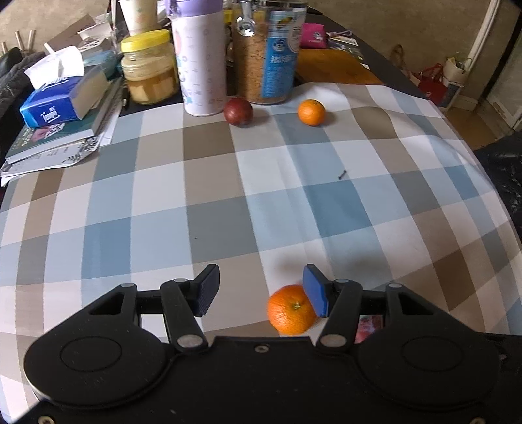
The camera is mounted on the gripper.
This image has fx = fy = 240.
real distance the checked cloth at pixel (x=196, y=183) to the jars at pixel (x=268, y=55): 18.4 cm.
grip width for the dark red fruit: 3.8 cm.
